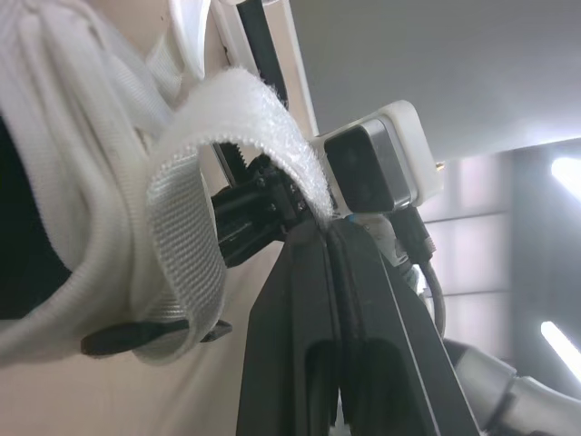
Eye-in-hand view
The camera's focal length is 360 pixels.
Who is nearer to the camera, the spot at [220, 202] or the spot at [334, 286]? The spot at [334, 286], by the look of it.
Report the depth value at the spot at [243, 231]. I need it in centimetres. Close to 16.8 centimeters.
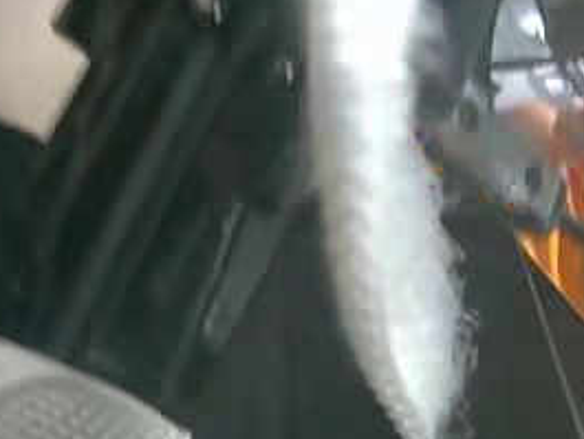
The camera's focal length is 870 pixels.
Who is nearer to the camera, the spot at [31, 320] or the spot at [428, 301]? The spot at [428, 301], by the look of it.
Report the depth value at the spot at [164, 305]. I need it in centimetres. Close to 10.6 centimeters.
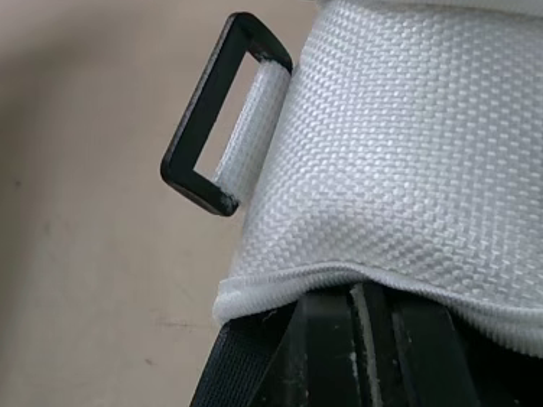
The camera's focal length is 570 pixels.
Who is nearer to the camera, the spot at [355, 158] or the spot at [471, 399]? The spot at [471, 399], by the look of it.
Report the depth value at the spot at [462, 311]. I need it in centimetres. Close to 6.4 centimeters.
